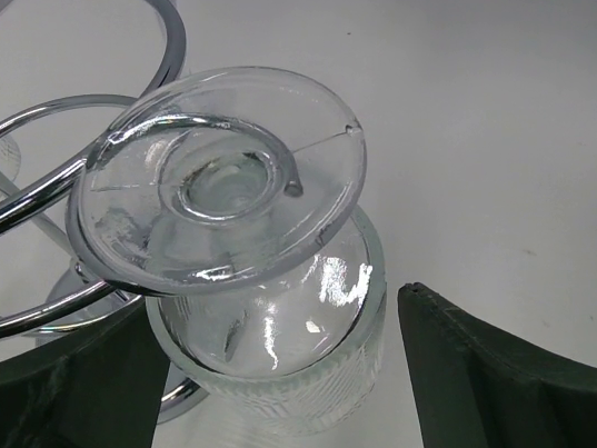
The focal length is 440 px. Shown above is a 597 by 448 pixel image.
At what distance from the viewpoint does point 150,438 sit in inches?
4.70

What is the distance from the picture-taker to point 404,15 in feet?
1.71

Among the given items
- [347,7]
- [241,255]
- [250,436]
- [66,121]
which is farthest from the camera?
[347,7]

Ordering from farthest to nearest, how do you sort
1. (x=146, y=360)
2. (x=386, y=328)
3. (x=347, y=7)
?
(x=347, y=7) > (x=386, y=328) > (x=146, y=360)

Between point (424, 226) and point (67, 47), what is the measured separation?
1.434 feet

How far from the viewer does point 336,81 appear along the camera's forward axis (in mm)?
463

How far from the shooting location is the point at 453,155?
1.350ft

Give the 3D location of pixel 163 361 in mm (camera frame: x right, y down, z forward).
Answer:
(-41, 42, 131)

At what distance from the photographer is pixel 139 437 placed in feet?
0.37

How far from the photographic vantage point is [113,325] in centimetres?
10.4

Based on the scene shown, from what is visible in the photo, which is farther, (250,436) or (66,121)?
(66,121)

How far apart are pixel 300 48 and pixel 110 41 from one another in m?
0.22

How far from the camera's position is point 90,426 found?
0.284 ft

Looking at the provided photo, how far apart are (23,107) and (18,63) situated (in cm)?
7.0

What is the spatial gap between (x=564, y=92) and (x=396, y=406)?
0.37 metres

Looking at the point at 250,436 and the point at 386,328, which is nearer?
the point at 250,436

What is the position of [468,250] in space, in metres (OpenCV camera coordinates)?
(0.142, 0.022, 0.360)

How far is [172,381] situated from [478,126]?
36.1 centimetres

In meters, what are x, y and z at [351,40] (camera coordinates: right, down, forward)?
(0.061, -0.207, 0.497)

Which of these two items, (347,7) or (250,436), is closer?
(250,436)

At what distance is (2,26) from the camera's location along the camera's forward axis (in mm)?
518

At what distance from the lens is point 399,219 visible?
0.38m

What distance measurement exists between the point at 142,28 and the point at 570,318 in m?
0.53
